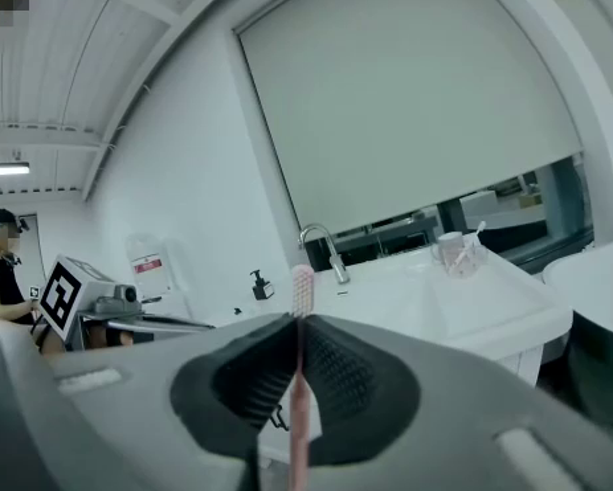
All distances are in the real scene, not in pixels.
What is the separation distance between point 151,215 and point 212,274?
2.952 ft

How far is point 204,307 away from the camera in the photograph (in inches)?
53.26

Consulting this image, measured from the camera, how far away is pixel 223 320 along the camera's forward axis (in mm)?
789

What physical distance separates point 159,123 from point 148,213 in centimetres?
79.8

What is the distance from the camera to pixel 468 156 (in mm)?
703

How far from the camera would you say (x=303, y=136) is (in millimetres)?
976

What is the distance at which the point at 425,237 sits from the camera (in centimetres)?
137.5

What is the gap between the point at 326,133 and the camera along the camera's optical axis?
924 mm

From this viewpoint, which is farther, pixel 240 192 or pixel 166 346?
pixel 240 192

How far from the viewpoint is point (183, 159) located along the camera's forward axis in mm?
1149

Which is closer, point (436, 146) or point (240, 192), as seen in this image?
point (436, 146)

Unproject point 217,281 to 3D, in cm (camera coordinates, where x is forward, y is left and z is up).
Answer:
(121.8, 56.2, -23.9)

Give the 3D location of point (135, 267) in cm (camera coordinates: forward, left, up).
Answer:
(120.3, 124.4, -20.4)

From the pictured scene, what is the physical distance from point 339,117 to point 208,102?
32.27 inches

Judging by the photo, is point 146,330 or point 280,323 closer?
point 280,323

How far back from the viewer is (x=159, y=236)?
1.462 meters

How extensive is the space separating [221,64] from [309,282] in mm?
1446

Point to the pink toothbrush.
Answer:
(299,412)
